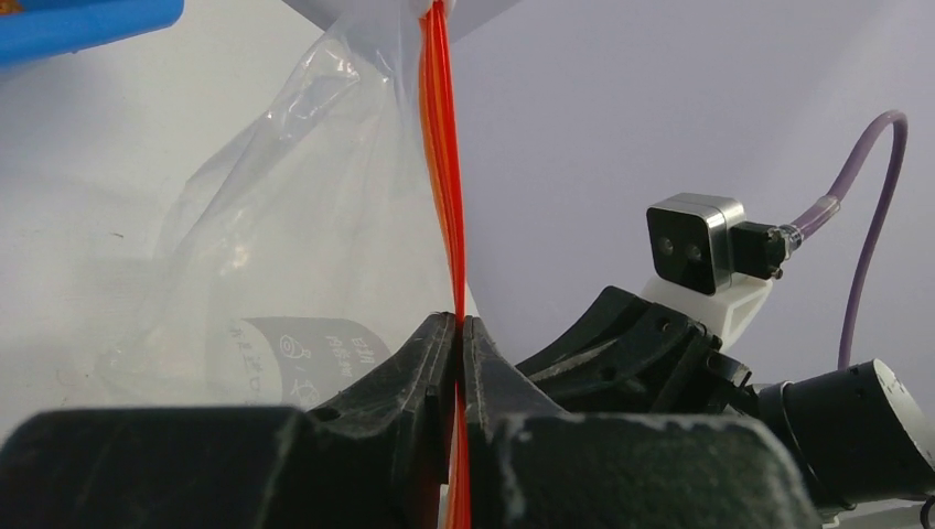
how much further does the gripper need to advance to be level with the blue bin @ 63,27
13.8 centimetres
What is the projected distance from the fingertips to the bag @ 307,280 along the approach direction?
21.1 centimetres
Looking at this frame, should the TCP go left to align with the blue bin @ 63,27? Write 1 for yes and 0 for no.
1
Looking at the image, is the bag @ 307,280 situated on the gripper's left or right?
Left
